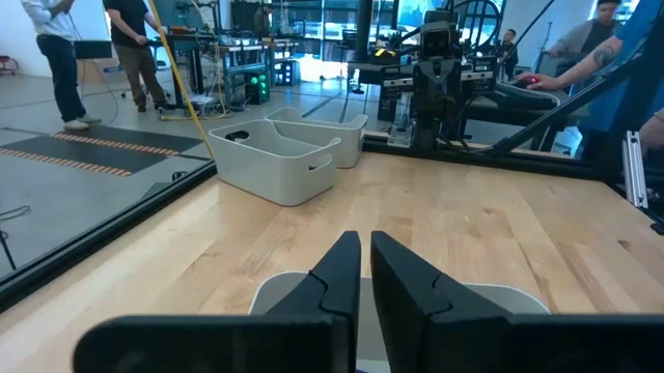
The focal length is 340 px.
(1) how much behind pixel (222, 247) is pixel (307, 190)
[centimetres]
Solution: around 11.3 cm
(2) Is the camera closer to pixel (452, 187) than to pixel (362, 17)?
Solution: yes
(3) What's the camera's distance to pixel (342, 283)? [centimetres]
Solution: around 7.0 cm
(4) What's the z-distance of pixel (90, 78) from the camera? [centimetres]
Solution: around 534.7 cm
